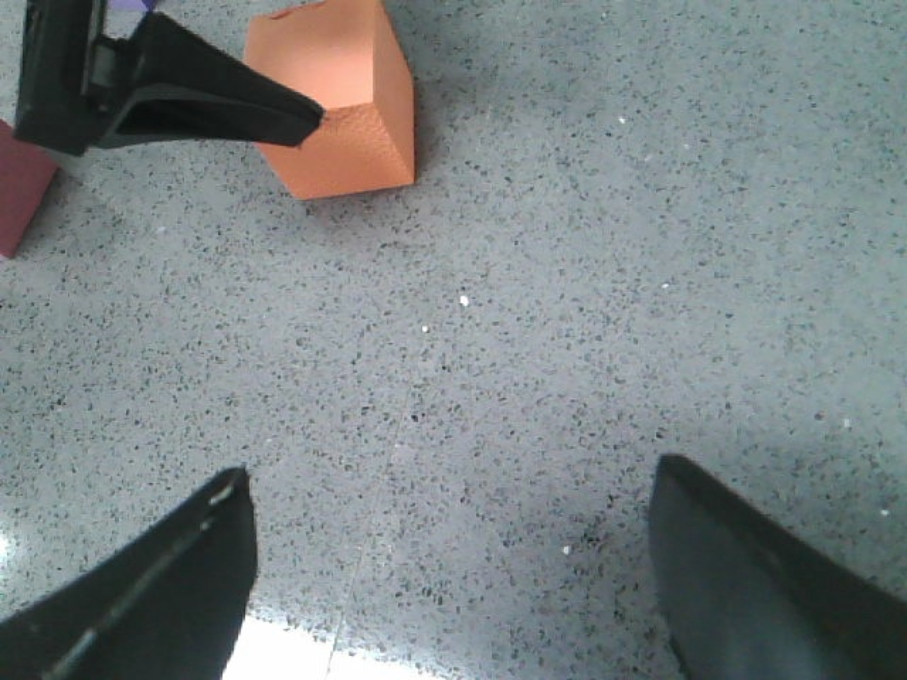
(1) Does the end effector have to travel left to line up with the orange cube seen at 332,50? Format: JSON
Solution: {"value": true}
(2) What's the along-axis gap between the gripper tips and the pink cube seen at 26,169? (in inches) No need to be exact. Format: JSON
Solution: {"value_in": 11}
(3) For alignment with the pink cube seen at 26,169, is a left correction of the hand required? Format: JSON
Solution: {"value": true}
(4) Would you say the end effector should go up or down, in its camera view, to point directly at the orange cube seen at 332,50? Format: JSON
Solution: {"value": "up"}
